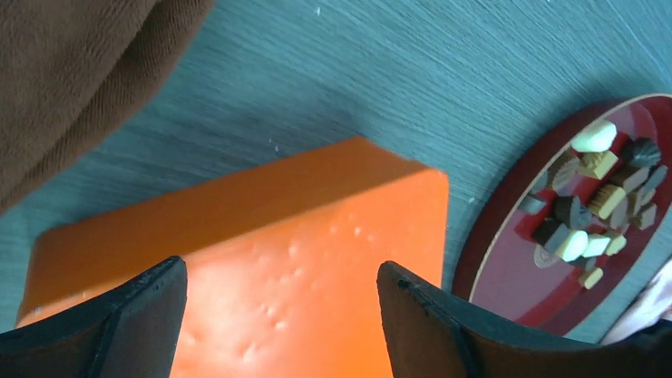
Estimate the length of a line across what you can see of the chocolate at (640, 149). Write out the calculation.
Physical span ≈ 2.7 cm
Endpoints: (640, 138), (640, 167)
Apparent span = 167 - 138 = 29 px
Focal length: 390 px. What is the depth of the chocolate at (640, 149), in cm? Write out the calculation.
Distance from the camera = focal length × physical span / apparent span = 390 × 2.7 / 29 = 36.3 cm
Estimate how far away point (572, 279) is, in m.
0.465
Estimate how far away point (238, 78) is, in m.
0.192
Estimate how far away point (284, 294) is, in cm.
17.6
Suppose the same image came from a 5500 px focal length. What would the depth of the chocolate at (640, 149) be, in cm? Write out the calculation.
Distance from the camera = focal length × physical span / apparent span = 5500 × 2.7 / 29 = 512.1 cm
